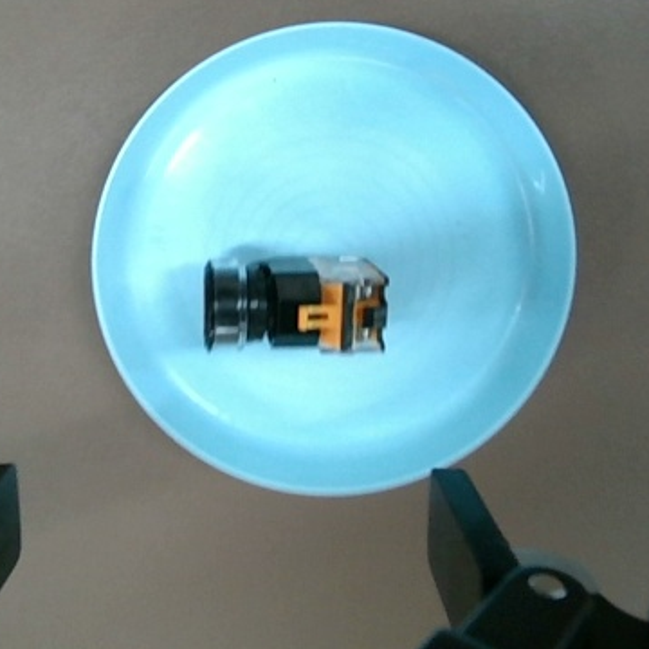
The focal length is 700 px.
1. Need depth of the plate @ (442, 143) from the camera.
about 27.2 centimetres
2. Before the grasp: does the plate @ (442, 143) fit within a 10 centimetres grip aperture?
no
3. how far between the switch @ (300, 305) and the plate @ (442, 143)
about 8.6 centimetres
